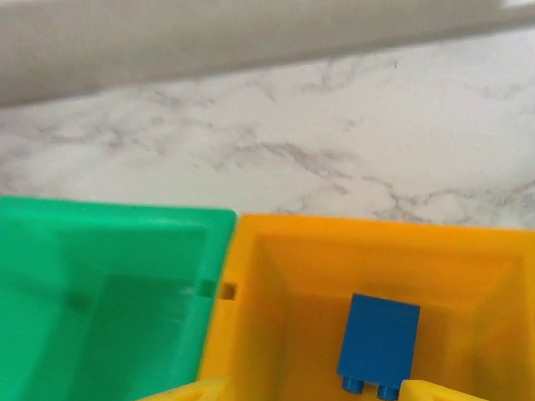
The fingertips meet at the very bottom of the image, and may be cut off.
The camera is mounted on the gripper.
Prompt: How far is the smooth rectangular blue brick from where the fingertips are? A rough figure will do. Spell it out.
Response: nine centimetres

Prompt: Compute the lateral displacement of the glossy yellow-orange bin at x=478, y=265 from the center of the fingertips. A rough figure will do. Spell it out.
Response: right six centimetres

Prompt: What's the remaining forward stroke to the glossy yellow-orange bin? A rough figure will do. Spell it out.
Response: seven centimetres

